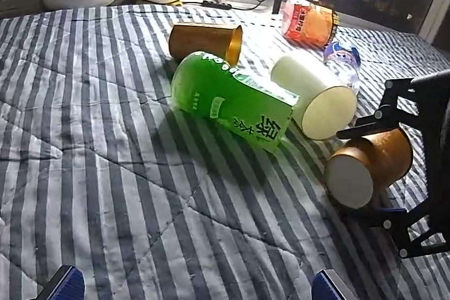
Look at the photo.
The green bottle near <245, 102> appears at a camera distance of 0.276 metres.
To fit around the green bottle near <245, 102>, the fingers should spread 0.060 metres.
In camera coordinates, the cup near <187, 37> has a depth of 0.366 metres.
